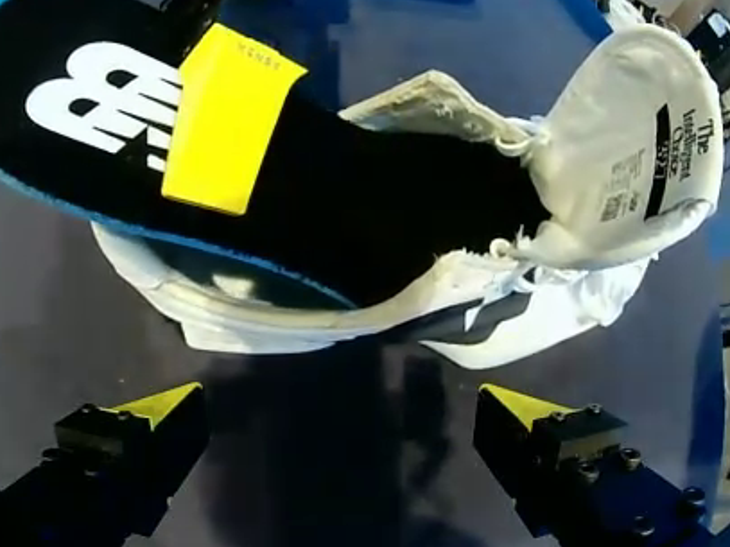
### farther from camera: the point at (420, 8) than the point at (198, 485)? Return a boolean.
true

### What's the depth of the point at (171, 535) in this frame?
approx. 16.5 cm

### Could you tell me how far apart the point at (198, 485) and the point at (108, 99) really are?
approx. 19.9 cm

### I want to know how far the point at (219, 45) is from the camera.
approx. 6.6 cm

### At what distance from the camera does the point at (185, 395) appear?
approx. 8.9 cm

### Measure the point at (185, 395) to the point at (219, 45), straight line.
approx. 8.6 cm

### What's the distance from my viewpoint to the point at (108, 99)?
approx. 6.2 cm

### Does the point at (174, 27) fall at a range of less than 3.5 cm from the camera? Return a boolean.
false

